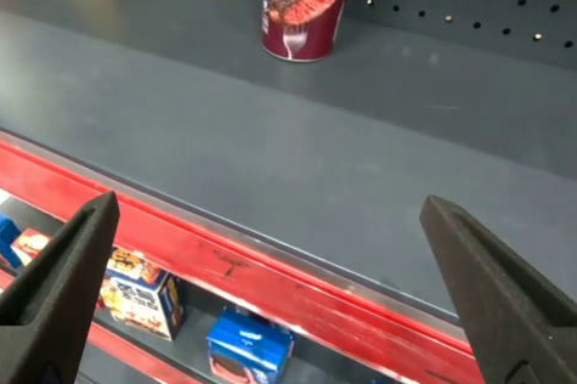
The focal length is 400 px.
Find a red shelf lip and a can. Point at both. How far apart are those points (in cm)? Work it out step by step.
Red shelf lip: at (407, 344), depth ≈ 22.9 cm
Can: at (299, 20), depth ≈ 34.8 cm
Offset across the image ≈ 25.2 cm
Depth offset = 34.8 - 22.9 = 11.9 cm
Straight-line distance = √(offset across the image² + depth offset²) = √(25.2² + 11.9²) = 27.9 cm
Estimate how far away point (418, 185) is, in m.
0.29
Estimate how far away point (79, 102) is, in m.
0.32
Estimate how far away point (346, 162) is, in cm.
30.0
